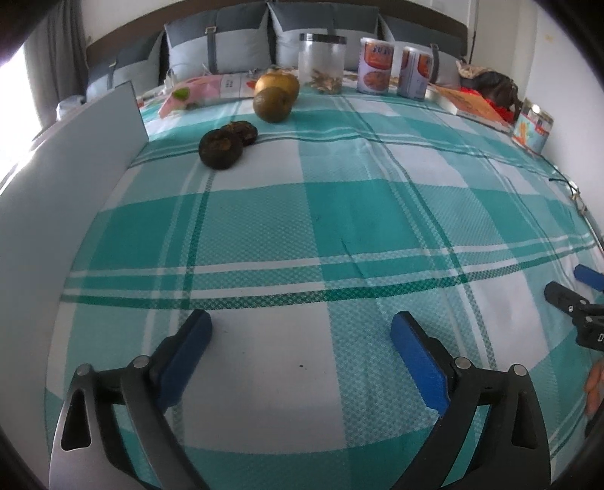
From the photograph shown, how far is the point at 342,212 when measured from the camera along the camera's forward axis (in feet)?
0.518

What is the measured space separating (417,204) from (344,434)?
163mm

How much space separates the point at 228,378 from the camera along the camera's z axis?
0.310 ft

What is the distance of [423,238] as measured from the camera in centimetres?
14.4

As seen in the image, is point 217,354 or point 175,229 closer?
point 217,354

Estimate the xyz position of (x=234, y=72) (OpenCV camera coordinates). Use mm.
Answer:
(-311, -854, 852)

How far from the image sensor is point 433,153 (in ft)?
0.724

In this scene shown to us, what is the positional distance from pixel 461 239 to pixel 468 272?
0.030 m

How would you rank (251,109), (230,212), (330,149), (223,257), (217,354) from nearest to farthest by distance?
(217,354)
(223,257)
(230,212)
(330,149)
(251,109)

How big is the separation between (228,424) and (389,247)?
0.440ft

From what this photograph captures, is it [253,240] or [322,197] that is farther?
[322,197]

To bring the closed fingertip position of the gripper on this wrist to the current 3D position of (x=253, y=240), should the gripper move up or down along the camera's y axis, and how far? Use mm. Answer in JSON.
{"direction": "up", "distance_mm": 40}

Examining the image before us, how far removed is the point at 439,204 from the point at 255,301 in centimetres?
16.0

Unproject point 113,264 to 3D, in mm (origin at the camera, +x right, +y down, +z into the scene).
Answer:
(-137, 11, 132)

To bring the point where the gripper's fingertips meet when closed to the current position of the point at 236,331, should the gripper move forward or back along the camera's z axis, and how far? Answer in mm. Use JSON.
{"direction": "back", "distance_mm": 21}

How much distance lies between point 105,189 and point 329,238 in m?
0.232

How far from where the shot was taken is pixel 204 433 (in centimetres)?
7.6

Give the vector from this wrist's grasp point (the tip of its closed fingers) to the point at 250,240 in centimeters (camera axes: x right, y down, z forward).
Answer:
(-3.0, -4.0, 1.3)

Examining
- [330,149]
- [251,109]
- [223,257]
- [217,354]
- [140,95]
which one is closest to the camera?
[217,354]

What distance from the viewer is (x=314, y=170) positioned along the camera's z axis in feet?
0.615

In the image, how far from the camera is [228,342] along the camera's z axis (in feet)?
0.346

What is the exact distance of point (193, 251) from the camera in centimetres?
14.0

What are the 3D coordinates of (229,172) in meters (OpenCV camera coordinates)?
(-0.061, -0.067, 0.190)

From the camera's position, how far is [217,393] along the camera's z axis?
9.0cm

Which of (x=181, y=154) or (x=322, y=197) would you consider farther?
(x=181, y=154)

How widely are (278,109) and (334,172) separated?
126mm

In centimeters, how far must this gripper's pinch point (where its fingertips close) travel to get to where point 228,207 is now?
8.9
